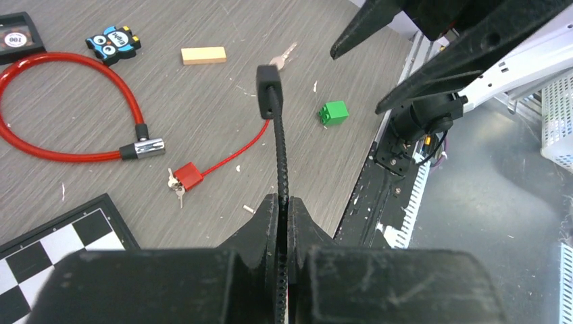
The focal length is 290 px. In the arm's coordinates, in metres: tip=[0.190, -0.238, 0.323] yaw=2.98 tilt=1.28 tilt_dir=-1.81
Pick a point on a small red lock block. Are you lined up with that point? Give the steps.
Small red lock block: pixel (188, 175)
Going straight down, the gripper lands at: (229, 254)
Offset right in the image: about -0.069 m
Offset up in the image: about 0.108 m
Image right, in the arm's axes = (cos(yaw), sin(yaw)) = (cos(2.98), sin(2.98)) = (-0.987, 0.161)
Image up, in the arm's axes = (-sin(yaw), cos(yaw)) = (-0.161, -0.987)
Move = offset right * image right + offset up * image up = -0.069 * (-0.987, 0.161) + 0.108 * (-0.161, -0.987) = (0.051, -0.118) m
Goal = tip + move = (0.190, -0.238) + (0.051, -0.118) = (0.241, -0.356) m
Length of the move = sqrt(0.051^2 + (-0.118)^2) = 0.129 m
Lined up (within 0.02 m)? 0.129 >= 0.02, so no
